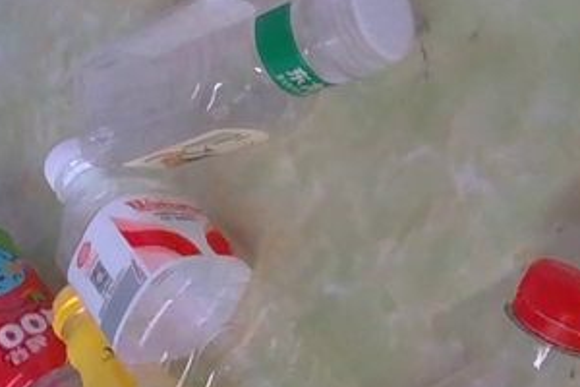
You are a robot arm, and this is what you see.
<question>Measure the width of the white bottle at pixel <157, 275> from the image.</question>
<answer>6.4 cm</answer>
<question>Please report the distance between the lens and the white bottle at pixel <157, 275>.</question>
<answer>31.4 cm</answer>
